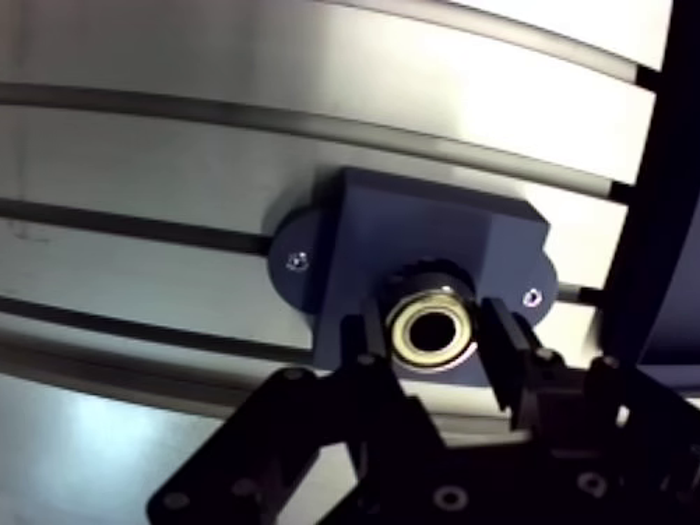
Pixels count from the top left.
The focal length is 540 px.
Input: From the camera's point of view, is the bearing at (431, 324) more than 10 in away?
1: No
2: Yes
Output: 1
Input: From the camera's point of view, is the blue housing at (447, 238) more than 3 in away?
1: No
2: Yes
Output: 2
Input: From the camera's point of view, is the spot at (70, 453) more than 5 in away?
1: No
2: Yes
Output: 2
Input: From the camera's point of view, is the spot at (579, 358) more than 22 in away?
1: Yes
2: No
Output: 2
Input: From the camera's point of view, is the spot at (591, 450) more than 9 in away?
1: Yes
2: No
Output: 2
